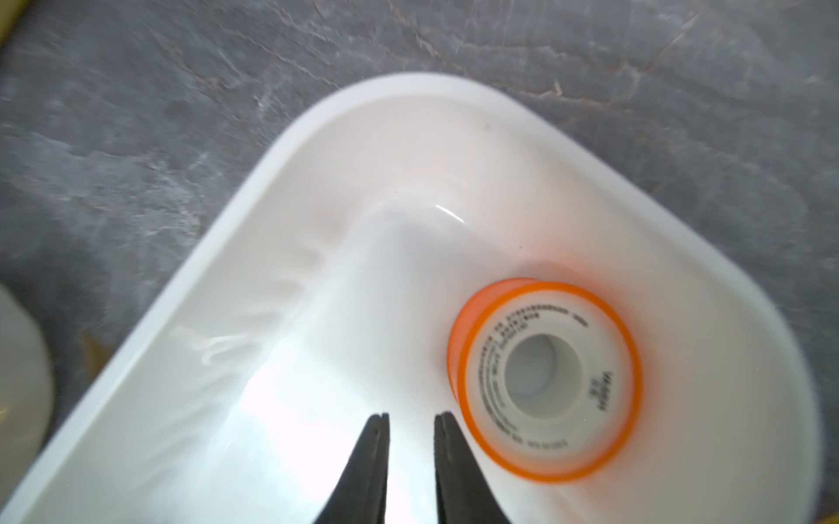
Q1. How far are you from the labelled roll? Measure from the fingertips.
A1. 2.7 inches

